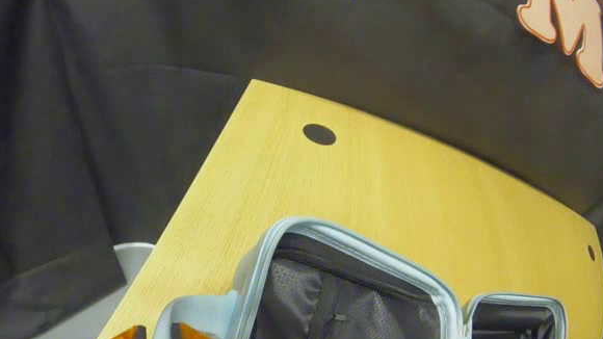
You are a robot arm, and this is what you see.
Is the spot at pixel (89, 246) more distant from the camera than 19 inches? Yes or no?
Yes
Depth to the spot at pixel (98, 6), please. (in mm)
Approximately 423 millimetres
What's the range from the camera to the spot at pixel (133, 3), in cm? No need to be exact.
Approximately 45 centimetres
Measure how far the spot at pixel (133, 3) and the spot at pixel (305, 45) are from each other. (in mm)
Approximately 298 millimetres
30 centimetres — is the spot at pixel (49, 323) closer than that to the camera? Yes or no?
No
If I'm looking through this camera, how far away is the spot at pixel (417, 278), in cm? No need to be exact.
Approximately 28 centimetres
